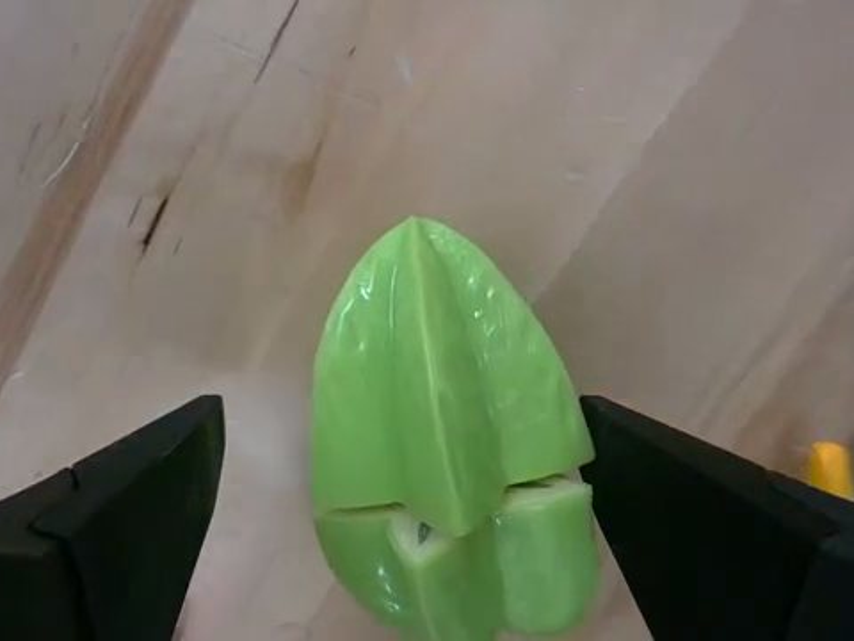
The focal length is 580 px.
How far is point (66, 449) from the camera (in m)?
0.122
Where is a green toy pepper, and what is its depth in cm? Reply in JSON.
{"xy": [452, 510], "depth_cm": 8.9}
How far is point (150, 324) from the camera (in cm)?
11.5
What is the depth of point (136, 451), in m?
0.080
